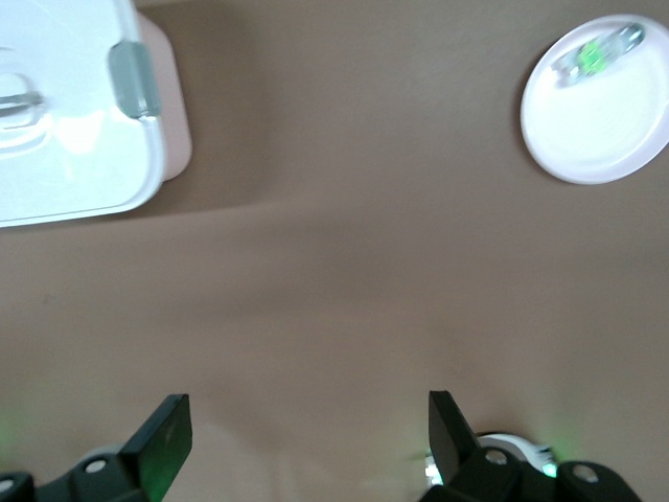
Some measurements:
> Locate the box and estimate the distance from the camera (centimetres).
(64, 114), 38.6 centimeters
